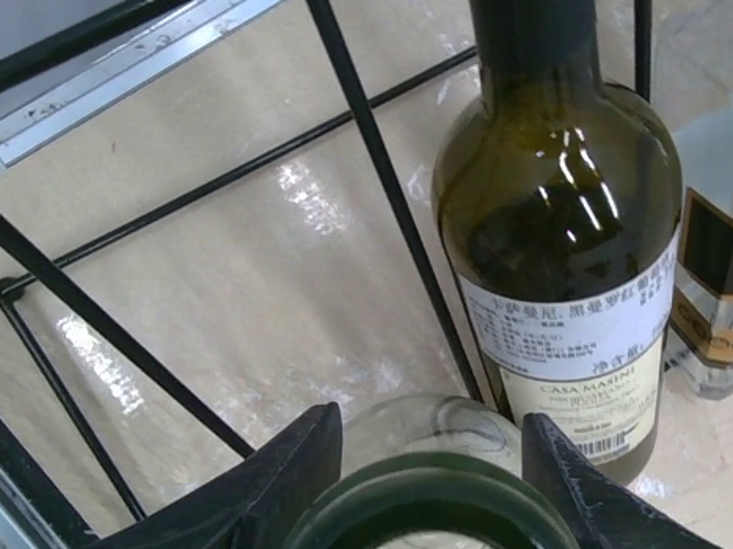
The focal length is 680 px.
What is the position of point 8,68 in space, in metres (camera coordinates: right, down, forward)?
(-0.066, -0.038, 0.139)

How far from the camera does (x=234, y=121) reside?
1.137 feet

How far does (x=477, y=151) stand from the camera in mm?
178

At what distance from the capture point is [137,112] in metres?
0.346

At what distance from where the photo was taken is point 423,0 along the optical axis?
1.145 ft

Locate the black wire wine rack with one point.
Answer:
(380, 151)

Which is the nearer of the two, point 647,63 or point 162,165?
point 647,63

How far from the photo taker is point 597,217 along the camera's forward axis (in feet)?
0.557

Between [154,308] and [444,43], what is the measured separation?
19.6 cm

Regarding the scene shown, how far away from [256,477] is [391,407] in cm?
24.3

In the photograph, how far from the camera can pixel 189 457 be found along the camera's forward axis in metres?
0.348

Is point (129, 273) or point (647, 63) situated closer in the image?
point (647, 63)

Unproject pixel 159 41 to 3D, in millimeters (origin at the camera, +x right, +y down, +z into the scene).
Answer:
(-99, -113, 354)

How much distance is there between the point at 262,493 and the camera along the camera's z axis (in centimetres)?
10.0

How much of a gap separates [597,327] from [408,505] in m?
0.120

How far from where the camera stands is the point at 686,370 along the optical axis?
31.9 cm

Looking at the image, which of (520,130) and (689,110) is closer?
(520,130)

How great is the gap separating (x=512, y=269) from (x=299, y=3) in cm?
22.3
